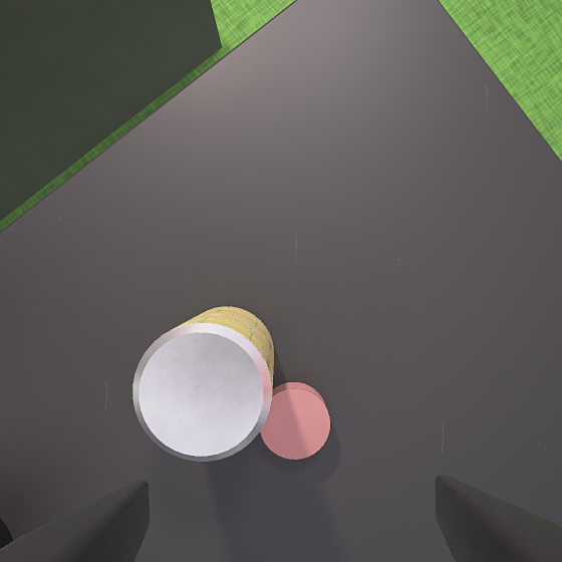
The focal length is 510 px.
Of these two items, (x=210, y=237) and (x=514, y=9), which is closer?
(x=210, y=237)

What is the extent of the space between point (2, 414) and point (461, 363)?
1.069 feet

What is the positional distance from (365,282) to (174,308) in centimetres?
13.6

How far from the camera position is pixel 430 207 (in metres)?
0.358

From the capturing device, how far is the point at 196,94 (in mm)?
355

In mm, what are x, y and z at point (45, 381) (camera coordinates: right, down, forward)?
(-166, 71, 358)

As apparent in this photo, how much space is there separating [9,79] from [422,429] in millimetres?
785

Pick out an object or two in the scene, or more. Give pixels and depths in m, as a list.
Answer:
- cylinder (296, 422): 0.339 m
- can (207, 384): 0.237 m

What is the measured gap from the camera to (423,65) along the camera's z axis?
356 mm

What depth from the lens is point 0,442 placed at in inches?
14.13

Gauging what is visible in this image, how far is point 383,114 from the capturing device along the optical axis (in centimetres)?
35.6

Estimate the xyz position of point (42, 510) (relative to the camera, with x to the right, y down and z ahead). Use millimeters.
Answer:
(-169, 162, 360)

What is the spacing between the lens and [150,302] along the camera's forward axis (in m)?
0.358

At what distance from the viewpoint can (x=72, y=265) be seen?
357 millimetres

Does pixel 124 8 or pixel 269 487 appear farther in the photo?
pixel 124 8

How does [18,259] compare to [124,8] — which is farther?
[124,8]

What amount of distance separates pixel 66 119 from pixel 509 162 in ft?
2.912

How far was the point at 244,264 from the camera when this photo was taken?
0.358 m
